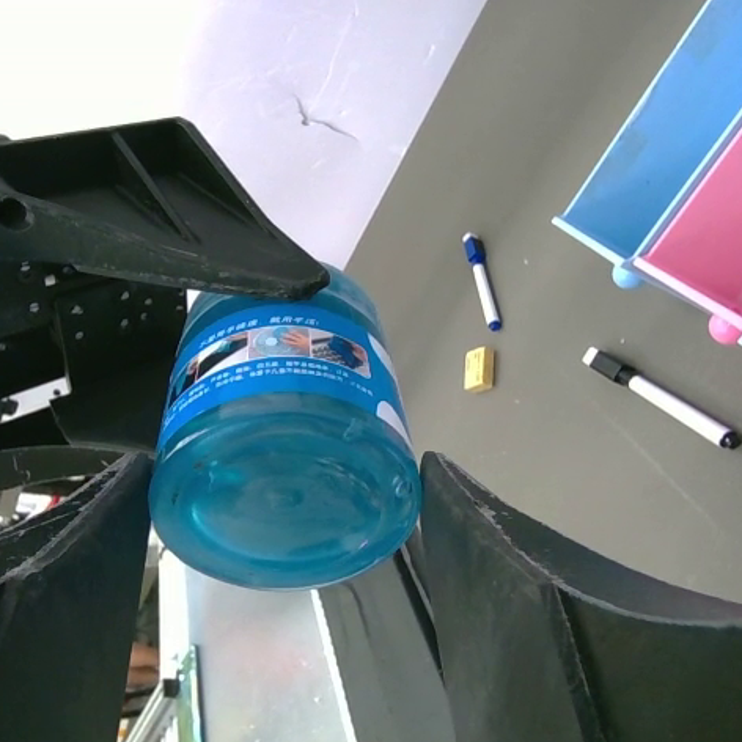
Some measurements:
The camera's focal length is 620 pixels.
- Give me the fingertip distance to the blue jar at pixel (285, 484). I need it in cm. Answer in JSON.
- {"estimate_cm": 1.4}
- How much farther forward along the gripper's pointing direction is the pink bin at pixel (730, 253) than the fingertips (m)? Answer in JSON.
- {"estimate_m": 0.174}
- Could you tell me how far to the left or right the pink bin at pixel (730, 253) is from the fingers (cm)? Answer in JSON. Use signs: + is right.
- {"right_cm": 22.6}
